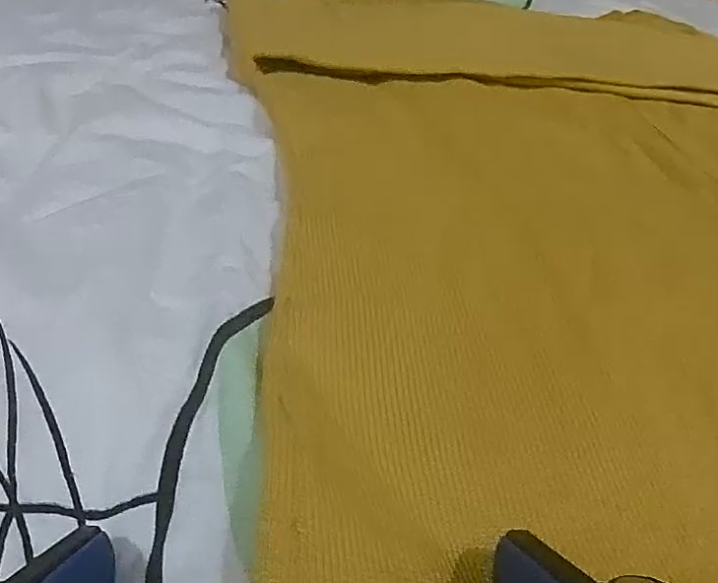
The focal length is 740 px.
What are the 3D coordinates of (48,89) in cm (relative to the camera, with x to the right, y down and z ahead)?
(-14.7, -10.2, 32.4)

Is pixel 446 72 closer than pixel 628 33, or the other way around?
pixel 446 72

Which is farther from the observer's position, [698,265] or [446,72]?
[446,72]

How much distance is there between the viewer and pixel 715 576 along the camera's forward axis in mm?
139

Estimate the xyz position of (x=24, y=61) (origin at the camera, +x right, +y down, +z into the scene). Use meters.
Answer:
(-0.177, -0.129, 0.356)

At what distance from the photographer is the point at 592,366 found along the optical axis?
0.631 ft

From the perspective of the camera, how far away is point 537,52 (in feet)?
1.37

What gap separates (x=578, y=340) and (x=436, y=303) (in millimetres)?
42

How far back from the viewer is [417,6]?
472mm

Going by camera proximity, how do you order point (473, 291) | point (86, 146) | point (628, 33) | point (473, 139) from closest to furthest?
point (473, 291), point (86, 146), point (473, 139), point (628, 33)

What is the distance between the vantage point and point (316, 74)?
1.175 feet

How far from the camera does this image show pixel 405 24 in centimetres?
43.5

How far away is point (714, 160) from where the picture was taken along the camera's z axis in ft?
1.07

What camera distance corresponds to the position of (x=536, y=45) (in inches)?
16.76

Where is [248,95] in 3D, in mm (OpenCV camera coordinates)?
(-50, -92, 331)

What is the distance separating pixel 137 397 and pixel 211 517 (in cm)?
4.0

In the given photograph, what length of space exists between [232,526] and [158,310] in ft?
0.25

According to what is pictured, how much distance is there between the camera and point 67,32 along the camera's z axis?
40.7 cm

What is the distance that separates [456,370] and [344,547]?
0.07 m

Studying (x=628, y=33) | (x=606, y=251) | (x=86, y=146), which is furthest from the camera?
(x=628, y=33)

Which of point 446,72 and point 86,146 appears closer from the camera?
point 86,146

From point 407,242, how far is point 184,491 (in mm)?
118

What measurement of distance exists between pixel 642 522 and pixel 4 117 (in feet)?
0.96
